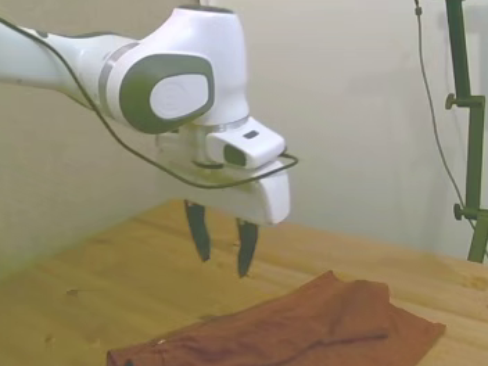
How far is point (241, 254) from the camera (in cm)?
70.4
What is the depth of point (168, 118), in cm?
56.4
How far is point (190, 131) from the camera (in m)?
0.639
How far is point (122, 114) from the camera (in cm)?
55.5
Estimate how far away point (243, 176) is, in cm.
64.5
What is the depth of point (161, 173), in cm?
74.6
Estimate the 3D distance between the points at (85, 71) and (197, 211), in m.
0.241
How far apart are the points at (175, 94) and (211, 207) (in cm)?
22.7
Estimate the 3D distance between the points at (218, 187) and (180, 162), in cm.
6.9
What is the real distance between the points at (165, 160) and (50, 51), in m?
0.211
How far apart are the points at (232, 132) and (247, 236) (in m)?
0.143
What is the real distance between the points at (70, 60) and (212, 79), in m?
0.167
